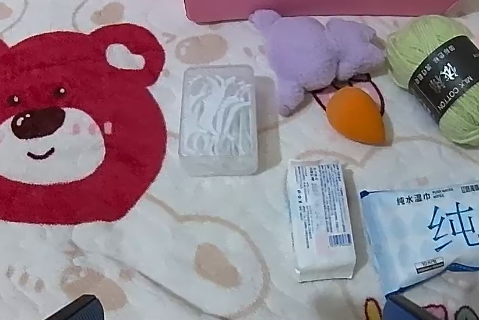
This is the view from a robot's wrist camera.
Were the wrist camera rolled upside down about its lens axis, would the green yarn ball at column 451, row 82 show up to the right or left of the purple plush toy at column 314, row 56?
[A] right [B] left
[B] left
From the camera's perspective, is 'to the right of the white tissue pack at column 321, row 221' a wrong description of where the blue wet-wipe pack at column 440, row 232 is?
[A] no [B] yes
[A] no
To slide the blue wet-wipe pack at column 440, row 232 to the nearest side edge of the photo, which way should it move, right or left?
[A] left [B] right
[B] right
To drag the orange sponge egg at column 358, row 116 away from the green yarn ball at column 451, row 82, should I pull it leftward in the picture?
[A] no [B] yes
[B] yes
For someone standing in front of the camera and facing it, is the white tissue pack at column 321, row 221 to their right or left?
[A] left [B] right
[A] left
